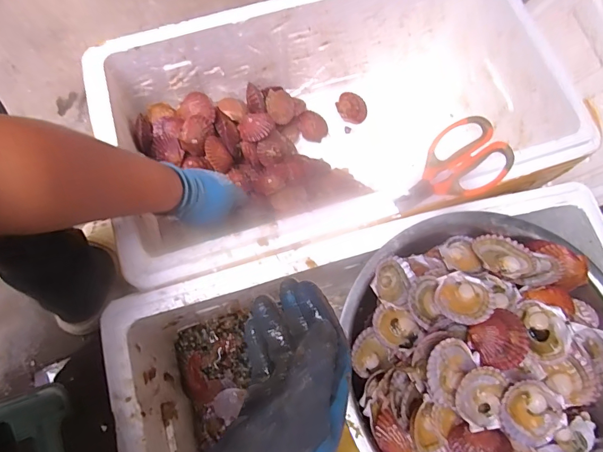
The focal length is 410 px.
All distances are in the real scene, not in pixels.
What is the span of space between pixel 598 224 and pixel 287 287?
19.64 inches

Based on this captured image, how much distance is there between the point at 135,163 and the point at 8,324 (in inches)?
21.38

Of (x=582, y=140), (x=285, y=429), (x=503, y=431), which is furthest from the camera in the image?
(x=582, y=140)

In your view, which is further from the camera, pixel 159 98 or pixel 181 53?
pixel 159 98

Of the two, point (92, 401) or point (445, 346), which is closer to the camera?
point (445, 346)

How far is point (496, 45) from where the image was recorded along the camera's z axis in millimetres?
717

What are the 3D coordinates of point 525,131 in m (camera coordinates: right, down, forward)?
(0.385, -0.162, 0.710)

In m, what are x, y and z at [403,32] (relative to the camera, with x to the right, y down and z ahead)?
(0.196, -0.371, 0.794)

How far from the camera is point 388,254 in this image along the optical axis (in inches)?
21.22

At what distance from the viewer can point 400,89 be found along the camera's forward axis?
2.961 feet

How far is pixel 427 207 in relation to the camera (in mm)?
574

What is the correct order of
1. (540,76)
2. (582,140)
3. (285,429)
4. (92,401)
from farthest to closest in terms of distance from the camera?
(92,401)
(540,76)
(582,140)
(285,429)

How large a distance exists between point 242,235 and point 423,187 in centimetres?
24.1

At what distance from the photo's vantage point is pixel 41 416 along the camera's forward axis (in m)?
0.638

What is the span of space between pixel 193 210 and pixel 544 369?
0.463 meters

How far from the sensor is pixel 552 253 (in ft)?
1.783

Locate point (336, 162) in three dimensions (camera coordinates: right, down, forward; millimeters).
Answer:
(73, -135, 874)

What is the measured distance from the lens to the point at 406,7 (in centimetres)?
73.2

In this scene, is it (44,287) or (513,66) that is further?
(513,66)

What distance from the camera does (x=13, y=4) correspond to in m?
0.997

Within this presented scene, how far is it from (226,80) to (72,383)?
2.005 feet

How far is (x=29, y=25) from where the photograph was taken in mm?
978

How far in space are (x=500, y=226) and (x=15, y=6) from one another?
117.9 cm
